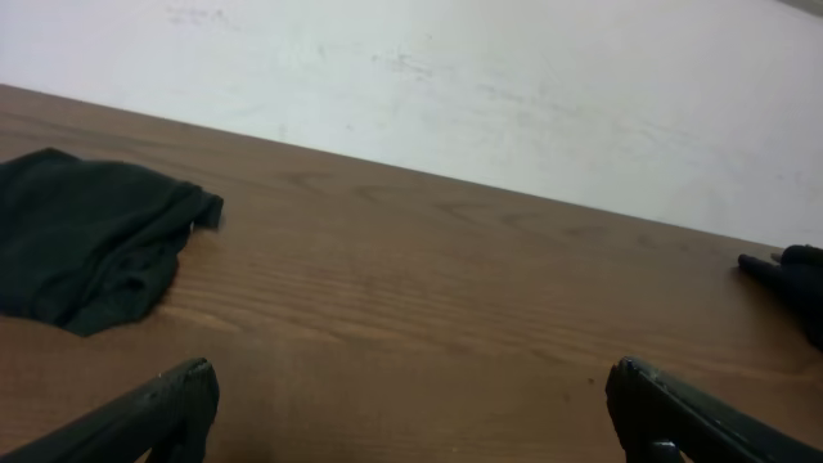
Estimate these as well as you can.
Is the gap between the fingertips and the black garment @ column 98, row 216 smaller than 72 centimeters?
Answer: Yes.
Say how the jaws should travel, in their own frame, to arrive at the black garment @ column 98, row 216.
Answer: Left: 24.1 centimeters, down: 5.5 centimeters, forward: 21.6 centimeters.
